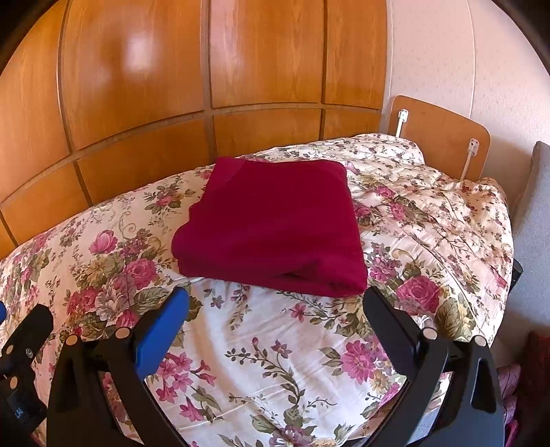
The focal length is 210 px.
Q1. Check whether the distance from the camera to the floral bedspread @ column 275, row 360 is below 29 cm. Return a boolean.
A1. true

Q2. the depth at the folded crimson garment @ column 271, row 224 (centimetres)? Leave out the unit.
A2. 21.9

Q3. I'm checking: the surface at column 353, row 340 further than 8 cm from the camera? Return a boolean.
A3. true

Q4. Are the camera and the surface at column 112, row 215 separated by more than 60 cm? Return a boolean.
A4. false

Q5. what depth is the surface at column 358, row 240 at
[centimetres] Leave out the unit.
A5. 23.2

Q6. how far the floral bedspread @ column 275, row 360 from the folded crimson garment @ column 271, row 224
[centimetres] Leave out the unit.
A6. 13.5

